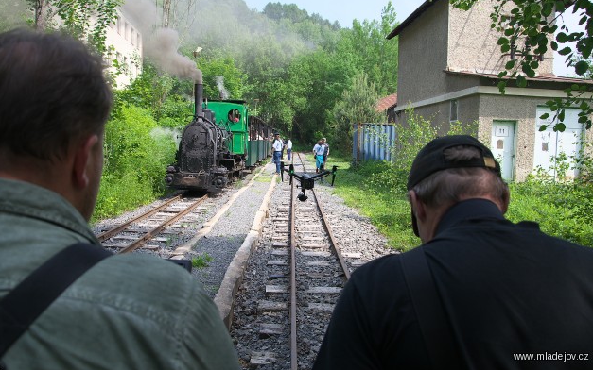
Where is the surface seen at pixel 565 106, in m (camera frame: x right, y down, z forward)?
(2.30, -0.68, 4.16)

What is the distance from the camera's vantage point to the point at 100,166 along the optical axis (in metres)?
1.28

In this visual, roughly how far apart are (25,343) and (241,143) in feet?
60.9

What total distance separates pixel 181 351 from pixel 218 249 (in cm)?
746

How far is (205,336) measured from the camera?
102 cm

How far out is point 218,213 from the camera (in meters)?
11.5

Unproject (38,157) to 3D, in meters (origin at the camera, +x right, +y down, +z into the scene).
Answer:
(-0.56, -0.06, 1.06)

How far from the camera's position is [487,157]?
1655 mm

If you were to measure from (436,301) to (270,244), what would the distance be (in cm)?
766

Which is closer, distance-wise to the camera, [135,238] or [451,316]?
[451,316]

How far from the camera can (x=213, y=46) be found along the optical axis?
184ft

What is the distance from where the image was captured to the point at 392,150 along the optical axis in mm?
11940

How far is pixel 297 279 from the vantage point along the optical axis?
676 cm

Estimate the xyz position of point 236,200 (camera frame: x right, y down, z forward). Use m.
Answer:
(-1.72, 0.45, 14.04)

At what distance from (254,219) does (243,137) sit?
9.27 metres

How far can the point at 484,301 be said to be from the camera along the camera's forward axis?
4.27ft

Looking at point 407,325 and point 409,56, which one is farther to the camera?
point 409,56

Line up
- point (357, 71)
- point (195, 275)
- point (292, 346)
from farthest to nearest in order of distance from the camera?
point (357, 71) > point (195, 275) > point (292, 346)

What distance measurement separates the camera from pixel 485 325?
129cm

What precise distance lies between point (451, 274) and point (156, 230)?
28.7 feet

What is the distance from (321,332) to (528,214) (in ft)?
23.1

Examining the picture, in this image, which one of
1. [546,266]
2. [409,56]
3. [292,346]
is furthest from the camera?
[409,56]

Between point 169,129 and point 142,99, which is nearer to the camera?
point 142,99
